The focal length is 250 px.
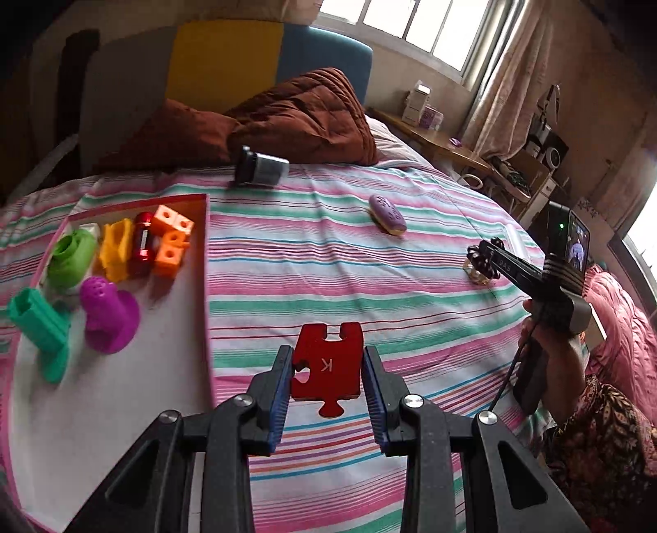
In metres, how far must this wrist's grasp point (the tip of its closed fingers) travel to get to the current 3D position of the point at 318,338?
0.016

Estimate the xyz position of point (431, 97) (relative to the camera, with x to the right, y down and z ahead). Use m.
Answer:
(0.641, -1.148, 1.112)

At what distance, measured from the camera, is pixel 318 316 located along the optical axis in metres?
0.209

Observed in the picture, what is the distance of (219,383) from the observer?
149mm

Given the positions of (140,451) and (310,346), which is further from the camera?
(310,346)

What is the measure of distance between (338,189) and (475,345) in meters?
0.288

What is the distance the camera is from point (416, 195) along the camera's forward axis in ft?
1.431

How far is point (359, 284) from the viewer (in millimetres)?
246

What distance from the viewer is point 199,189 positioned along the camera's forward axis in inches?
11.03

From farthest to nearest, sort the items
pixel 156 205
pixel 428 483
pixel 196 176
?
pixel 196 176 → pixel 156 205 → pixel 428 483

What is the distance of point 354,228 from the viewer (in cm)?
31.4

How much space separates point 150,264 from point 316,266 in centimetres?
15.7

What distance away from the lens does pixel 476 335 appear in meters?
0.244

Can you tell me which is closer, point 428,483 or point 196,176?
point 428,483

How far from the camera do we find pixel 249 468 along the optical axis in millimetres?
117

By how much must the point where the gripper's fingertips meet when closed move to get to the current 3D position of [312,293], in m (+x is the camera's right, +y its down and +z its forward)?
(-0.012, -0.028, 0.092)

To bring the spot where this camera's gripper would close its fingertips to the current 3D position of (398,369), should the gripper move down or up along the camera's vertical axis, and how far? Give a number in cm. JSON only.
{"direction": "down", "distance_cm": 3.3}

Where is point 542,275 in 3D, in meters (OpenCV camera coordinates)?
(0.213, -0.010, 0.180)

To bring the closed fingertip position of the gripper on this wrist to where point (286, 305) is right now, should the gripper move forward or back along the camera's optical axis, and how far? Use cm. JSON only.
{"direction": "forward", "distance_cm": 7.7}

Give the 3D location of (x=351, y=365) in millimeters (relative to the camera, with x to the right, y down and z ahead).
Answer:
(11, 36, 108)

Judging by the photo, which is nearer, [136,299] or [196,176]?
[136,299]

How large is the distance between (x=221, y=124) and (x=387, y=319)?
0.368 m

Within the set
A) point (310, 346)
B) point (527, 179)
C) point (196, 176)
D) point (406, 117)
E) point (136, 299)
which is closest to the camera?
point (310, 346)

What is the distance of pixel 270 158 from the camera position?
290 mm

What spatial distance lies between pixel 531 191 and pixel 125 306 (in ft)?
7.683

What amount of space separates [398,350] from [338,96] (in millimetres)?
542

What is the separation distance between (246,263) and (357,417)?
0.162 metres
